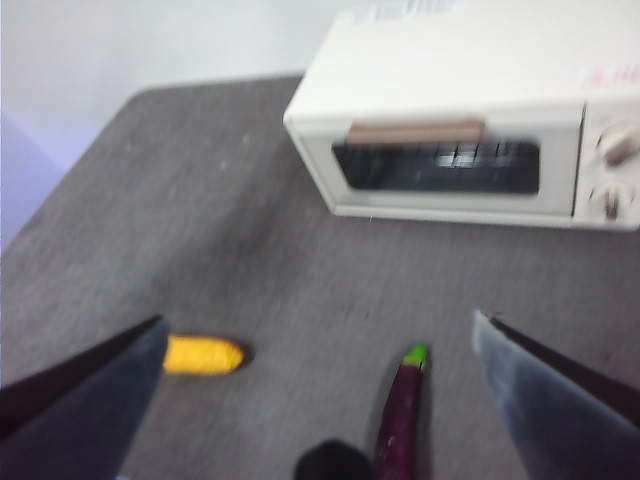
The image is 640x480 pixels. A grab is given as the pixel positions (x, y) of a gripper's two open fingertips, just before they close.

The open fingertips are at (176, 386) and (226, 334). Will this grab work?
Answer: Yes

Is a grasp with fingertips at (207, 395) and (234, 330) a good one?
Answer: Yes

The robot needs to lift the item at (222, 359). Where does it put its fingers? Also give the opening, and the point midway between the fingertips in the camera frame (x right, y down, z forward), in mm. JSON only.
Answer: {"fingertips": [[208, 384], [221, 338]], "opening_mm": 59, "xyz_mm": [-142, 153, 566]}

